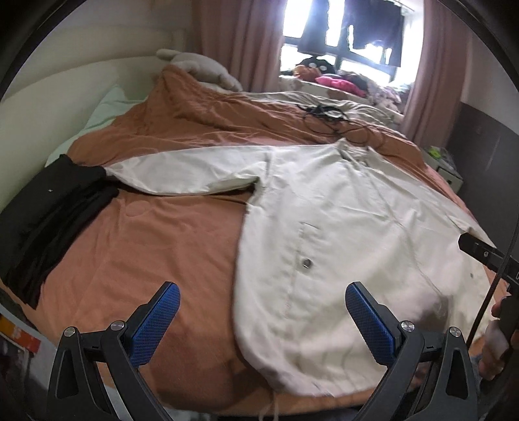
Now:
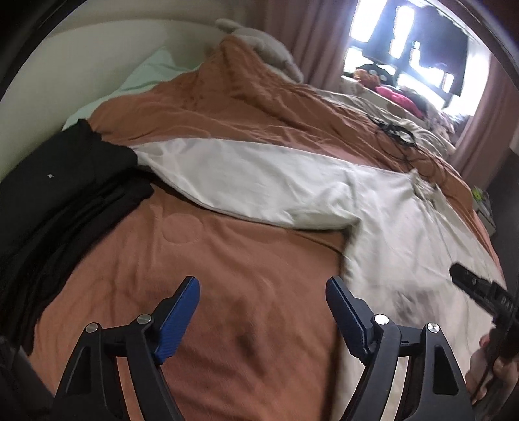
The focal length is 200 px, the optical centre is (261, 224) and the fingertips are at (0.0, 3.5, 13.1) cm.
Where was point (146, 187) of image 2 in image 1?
[114, 189]
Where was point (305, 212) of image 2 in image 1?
[218, 183]
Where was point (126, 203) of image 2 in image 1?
[102, 201]
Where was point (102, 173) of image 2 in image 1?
[84, 182]
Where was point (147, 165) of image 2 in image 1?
[112, 175]
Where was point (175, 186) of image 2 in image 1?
[132, 184]
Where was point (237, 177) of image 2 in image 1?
[175, 173]
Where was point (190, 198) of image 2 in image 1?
[142, 191]
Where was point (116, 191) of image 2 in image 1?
[95, 194]
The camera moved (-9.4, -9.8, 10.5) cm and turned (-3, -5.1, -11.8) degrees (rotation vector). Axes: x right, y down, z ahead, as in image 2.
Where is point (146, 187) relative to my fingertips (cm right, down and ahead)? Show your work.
Match in image 1: (114, 189)
Lens distortion: too large to triangulate
Estimated depth ≈ 26.1 cm
Right of the camera ≈ -17.2 cm
Down from the camera ≈ -5.6 cm
From the fingertips = (right, down, depth) - fingertips = (-17.2, -5.6, 26.1) - (0.0, 3.5, 13.1) = (-17.2, -9.1, 13.0) cm
Between the fingers? no
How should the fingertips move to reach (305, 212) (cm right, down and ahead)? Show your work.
Match in image 1: (218, 183)
Lens distortion: small
Corrected for the turn = (218, 183) rotated by (3, 5.1, 11.8) degrees = (246, 166)
Disparity in x = 246 - 305 = -59 px
Pixels from centre = 246 - 261 = -15 px
Depth = (focal length × move right - pixels from centre × move ahead) / disparity = (200 × (-9.4) - (-15) × 10.5) / (-59) = (-1880 - (-157.5)) / (-59) = -1722.5 / (-59) = 29.2 cm
Right of the camera ≈ 6.6 cm
Down from the camera ≈ -1.9 cm
From the fingertips = (right, down, depth) - fingertips = (6.6, -1.9, 29.2) - (0.0, 3.5, 13.1) = (6.6, -5.4, 16.1) cm
Between the fingers? no
